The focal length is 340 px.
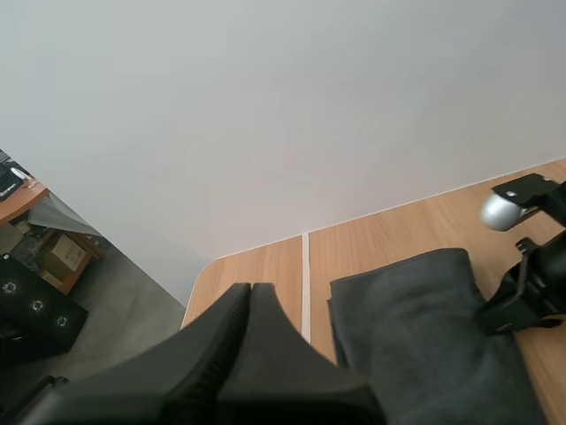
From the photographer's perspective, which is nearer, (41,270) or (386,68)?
(386,68)

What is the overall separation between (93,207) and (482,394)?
58.9 cm

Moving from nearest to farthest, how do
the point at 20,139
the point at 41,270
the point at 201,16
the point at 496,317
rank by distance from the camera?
the point at 496,317 → the point at 201,16 → the point at 20,139 → the point at 41,270

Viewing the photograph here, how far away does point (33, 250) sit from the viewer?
1938mm

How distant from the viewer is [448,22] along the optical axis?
37.2cm

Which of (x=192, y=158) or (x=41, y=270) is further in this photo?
(x=41, y=270)

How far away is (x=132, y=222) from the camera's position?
589 millimetres

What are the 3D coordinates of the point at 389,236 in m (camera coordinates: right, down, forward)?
(0.149, 0.039, 0.510)

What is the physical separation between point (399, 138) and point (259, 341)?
440 mm

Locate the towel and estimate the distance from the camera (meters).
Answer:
[416,345], 0.365 meters

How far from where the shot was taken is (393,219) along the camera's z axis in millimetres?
533

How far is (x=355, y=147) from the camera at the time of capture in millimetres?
481

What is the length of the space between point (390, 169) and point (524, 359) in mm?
281

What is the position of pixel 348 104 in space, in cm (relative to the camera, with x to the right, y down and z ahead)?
(7.5, -13.5, 43.9)

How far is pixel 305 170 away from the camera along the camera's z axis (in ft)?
1.67

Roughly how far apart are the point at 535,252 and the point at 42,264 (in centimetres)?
237.1

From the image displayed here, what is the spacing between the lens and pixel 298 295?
1.648ft

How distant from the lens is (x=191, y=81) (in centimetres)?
42.2
